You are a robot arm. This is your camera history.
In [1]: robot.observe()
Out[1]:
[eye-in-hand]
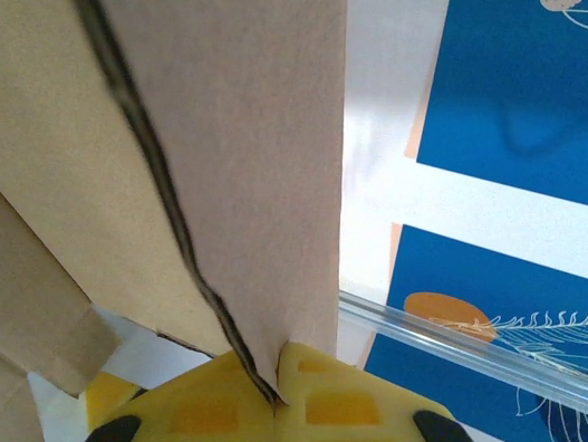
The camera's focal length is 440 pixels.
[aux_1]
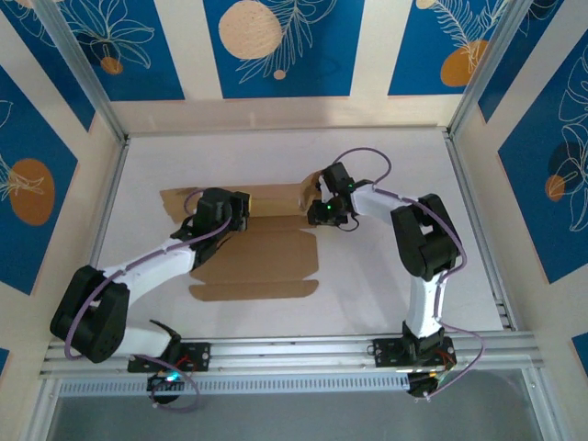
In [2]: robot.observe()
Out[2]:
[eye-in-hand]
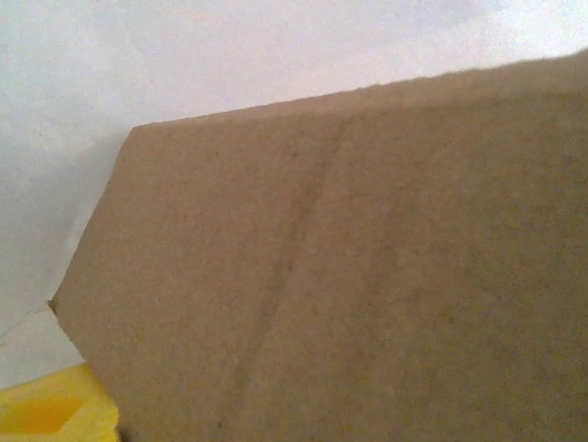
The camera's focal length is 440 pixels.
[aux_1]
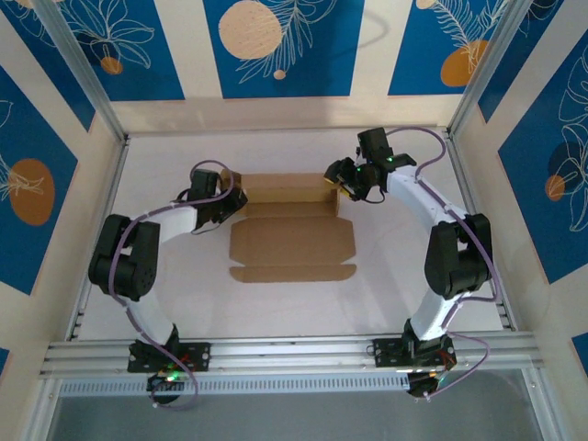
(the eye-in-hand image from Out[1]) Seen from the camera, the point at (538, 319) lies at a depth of 70.0 cm.
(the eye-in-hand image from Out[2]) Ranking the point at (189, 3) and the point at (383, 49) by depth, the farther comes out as the point at (383, 49).
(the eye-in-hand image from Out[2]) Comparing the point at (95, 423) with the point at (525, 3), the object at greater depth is the point at (525, 3).
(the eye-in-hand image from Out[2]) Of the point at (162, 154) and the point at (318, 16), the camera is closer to the point at (162, 154).
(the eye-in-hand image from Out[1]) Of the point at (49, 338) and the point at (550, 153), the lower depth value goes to the point at (49, 338).
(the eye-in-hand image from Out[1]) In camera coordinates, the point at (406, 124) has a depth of 53.1 cm.
